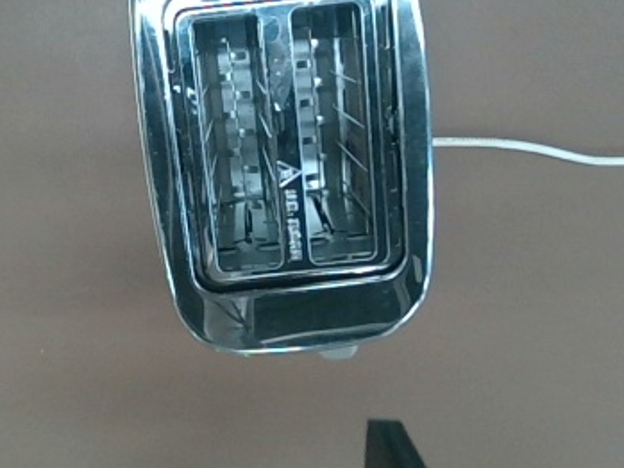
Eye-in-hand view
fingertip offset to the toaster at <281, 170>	Right: 4.9 centimetres, up: 4.2 centimetres and forward: 21.5 centimetres
